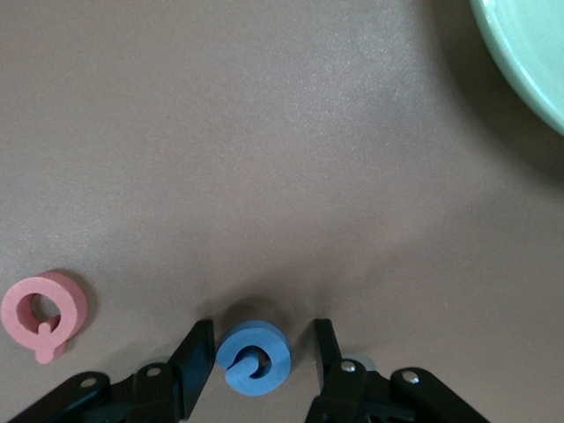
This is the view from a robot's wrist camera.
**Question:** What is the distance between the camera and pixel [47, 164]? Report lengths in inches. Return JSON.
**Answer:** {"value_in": 5.8}

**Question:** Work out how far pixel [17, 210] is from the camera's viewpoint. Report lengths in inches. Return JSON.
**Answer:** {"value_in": 5.9}

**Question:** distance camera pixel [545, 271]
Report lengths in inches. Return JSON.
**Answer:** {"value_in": 6.0}

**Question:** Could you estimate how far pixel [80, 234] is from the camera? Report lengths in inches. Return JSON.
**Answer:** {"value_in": 5.9}

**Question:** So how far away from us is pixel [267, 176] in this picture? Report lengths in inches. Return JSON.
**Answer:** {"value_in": 5.8}

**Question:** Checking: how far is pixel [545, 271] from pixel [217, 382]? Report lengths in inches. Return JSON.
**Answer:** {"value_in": 6.2}

